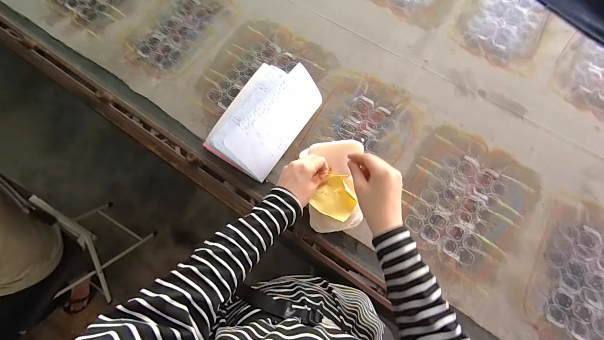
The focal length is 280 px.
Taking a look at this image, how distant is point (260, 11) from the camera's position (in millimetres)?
812

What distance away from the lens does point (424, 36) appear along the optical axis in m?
0.783

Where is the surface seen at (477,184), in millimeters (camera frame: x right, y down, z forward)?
(421, 35, 672)

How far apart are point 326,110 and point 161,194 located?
112.9cm

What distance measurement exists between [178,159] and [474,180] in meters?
0.730

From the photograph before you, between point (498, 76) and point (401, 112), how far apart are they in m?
0.287

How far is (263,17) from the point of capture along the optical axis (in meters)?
0.802

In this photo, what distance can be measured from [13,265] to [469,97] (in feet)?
4.438

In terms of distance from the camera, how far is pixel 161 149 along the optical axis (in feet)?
2.336

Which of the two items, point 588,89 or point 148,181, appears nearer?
point 588,89

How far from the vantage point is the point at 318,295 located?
433mm

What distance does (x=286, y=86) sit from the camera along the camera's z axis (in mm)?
613

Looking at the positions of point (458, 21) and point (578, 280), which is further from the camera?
point (458, 21)

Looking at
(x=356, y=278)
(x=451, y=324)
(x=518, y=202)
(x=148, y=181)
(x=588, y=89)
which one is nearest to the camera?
(x=451, y=324)

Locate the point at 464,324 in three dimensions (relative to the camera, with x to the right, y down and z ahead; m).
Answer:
(0.345, 0.329, 0.597)

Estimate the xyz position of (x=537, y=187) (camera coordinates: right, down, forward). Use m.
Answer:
(0.562, 0.042, 0.668)

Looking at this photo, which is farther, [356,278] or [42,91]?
[42,91]

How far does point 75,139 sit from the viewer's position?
4.834 ft

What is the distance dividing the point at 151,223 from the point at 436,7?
1.538 metres

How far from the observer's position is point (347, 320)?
0.413m

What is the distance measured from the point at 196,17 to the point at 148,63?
0.637 feet

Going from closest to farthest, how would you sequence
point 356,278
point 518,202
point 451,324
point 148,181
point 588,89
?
point 451,324, point 356,278, point 518,202, point 588,89, point 148,181

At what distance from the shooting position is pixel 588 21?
2.624ft
